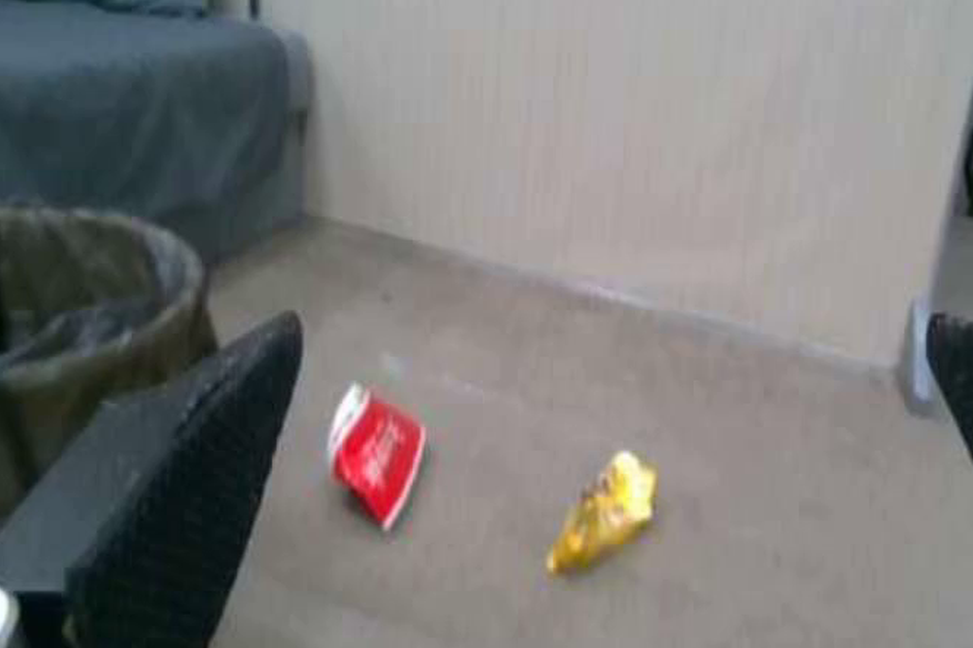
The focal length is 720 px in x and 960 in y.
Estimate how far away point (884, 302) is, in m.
1.27
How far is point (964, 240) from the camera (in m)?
2.21
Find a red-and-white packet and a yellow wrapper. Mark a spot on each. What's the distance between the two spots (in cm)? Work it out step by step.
Red-and-white packet: pixel (375, 441), depth ≈ 75.9 cm
Yellow wrapper: pixel (613, 506), depth ≈ 78.1 cm
Difference across the image ≈ 26.1 cm
Depth difference = 78.1 − 75.9 = 2.2 cm
Distance = √(difference across the image² + depth difference²) = √(26.1² + 2.2²) = 26.2 cm
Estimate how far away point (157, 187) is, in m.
1.02
